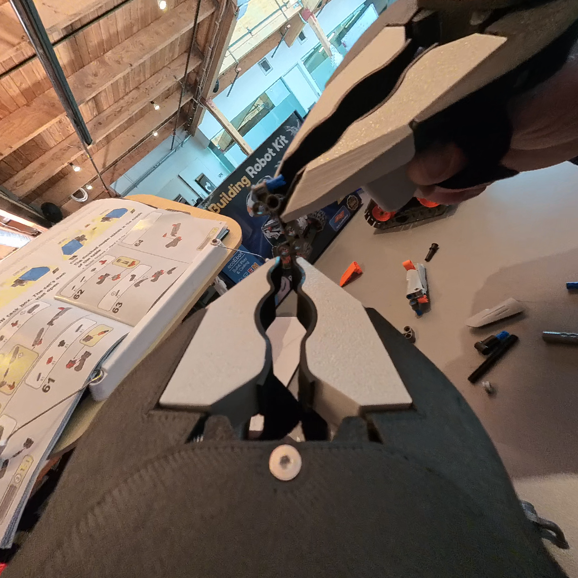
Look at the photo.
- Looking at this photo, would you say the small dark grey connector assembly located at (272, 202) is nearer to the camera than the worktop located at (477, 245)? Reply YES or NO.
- YES
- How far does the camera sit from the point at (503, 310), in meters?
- Somewhere near 0.203 m.
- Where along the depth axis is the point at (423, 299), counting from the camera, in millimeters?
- The point at (423, 299) sits about 254 mm away.
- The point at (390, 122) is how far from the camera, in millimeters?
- 101 mm, roughly.
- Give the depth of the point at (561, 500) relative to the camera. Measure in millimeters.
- Maybe 130 mm.
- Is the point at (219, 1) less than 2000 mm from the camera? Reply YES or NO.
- NO
